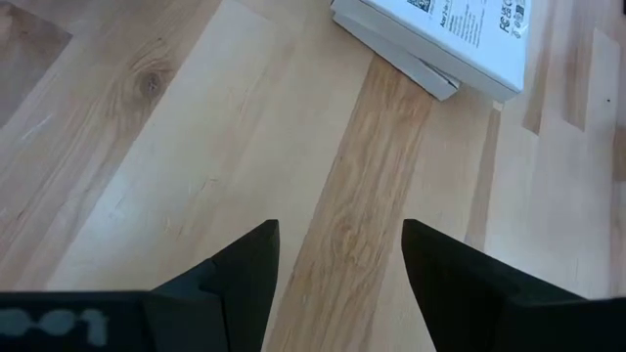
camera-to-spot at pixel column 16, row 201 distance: 11.8 centimetres.
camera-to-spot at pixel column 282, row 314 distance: 14.1 centimetres.
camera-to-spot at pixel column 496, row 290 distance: 6.1 centimetres.
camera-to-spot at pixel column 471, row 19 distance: 17.5 centimetres.
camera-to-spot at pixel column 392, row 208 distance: 17.1 centimetres.
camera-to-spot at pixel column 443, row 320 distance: 8.0 centimetres.
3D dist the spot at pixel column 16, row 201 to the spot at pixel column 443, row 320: 15.3 centimetres.
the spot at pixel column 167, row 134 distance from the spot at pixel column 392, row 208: 11.7 centimetres.
